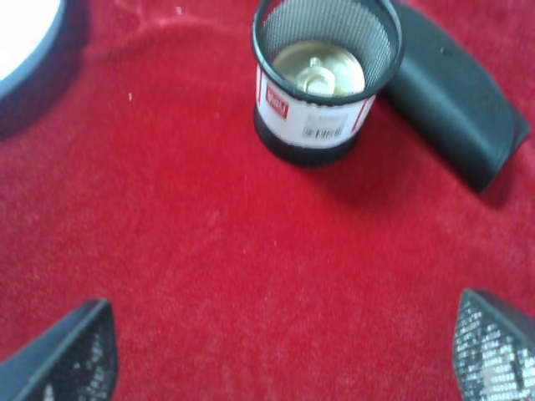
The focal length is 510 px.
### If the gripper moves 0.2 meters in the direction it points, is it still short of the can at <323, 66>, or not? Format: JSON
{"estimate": true}

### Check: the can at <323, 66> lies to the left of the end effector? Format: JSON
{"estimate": false}

